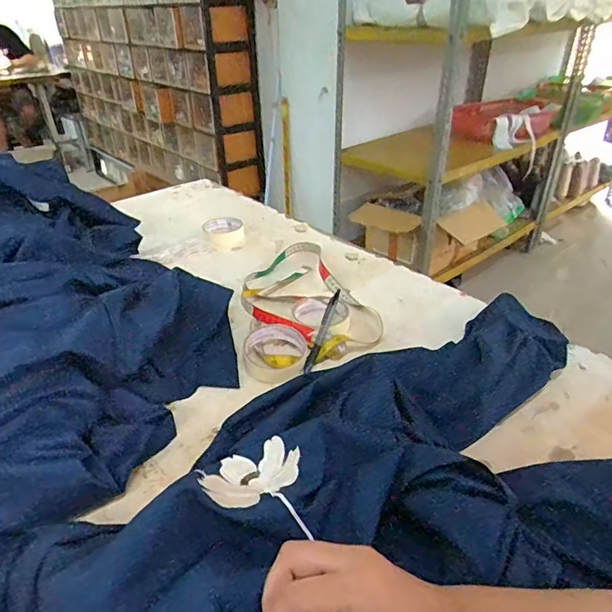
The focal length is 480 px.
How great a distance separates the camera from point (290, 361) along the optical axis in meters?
0.62

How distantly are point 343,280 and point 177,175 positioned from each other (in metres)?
2.09

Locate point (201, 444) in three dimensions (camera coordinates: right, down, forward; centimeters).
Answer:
(-11.5, 15.2, 52.1)

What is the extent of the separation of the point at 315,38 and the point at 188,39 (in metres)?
0.62

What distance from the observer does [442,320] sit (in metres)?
0.71

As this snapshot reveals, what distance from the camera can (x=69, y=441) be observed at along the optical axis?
456 millimetres

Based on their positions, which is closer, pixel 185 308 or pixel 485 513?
pixel 485 513

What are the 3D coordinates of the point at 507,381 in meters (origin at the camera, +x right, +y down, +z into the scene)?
(0.238, 0.089, 0.565)

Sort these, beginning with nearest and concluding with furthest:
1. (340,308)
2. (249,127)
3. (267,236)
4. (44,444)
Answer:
(44,444)
(340,308)
(267,236)
(249,127)

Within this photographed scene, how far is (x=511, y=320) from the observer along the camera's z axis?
2.094 ft

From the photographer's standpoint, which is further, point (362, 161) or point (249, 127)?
point (249, 127)

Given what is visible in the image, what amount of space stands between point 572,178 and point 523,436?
238.0cm

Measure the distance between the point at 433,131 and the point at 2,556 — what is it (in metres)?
1.64

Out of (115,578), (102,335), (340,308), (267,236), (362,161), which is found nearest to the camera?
(115,578)

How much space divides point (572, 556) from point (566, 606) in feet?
0.32

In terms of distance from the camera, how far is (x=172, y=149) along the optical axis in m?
2.59

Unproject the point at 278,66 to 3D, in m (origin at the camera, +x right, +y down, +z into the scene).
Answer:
(-0.117, -1.023, 2.039)

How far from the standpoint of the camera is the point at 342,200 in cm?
202.2

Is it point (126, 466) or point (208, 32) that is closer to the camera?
point (126, 466)

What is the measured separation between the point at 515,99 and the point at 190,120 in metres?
1.52

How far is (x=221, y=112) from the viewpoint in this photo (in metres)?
2.15

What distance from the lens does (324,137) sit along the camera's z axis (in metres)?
1.95

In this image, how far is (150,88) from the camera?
2408 mm
